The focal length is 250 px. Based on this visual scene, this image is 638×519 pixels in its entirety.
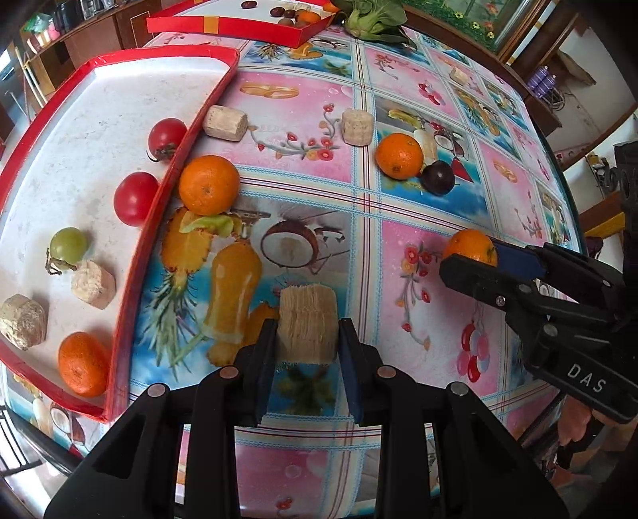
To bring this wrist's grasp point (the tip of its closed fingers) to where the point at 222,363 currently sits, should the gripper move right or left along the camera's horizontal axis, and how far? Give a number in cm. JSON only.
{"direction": "left", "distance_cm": 4.5}

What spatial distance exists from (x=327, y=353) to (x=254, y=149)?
0.466 feet

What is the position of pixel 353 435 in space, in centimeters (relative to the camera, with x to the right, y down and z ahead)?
(2.8, 10.1, 11.5)

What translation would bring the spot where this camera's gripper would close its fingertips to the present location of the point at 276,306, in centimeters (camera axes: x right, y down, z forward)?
(-1.6, -1.0, 0.2)

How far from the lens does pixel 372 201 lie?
16.3 centimetres

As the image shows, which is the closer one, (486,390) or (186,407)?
(186,407)

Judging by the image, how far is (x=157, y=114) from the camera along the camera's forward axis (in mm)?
149

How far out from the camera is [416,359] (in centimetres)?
13.6

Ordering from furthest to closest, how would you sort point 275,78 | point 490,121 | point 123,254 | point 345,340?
point 490,121 → point 275,78 → point 123,254 → point 345,340

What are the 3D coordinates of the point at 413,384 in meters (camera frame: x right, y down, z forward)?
(0.036, 0.041, 0.069)

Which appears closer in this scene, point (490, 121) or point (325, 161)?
point (325, 161)

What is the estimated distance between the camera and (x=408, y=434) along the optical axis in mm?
49

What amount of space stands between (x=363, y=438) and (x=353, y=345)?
0.247ft

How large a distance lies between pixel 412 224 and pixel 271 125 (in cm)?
13.0

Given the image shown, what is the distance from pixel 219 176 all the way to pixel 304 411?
13.5cm

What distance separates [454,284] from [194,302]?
140 mm

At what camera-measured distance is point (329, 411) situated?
119mm

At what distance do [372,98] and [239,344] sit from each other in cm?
24.3

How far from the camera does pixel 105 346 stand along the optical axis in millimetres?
102

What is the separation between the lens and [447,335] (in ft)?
0.47

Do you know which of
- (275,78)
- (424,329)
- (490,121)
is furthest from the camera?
(490,121)

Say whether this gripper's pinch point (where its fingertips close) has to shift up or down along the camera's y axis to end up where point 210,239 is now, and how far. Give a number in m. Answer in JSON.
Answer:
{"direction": "up", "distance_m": 0.048}

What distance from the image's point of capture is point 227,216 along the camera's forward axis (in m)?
0.14

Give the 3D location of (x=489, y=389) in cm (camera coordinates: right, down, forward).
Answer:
(14.7, 10.2, 13.6)

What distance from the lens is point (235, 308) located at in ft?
0.42

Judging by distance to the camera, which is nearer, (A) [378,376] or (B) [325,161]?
(A) [378,376]

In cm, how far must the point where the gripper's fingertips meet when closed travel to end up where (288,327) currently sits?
2.8
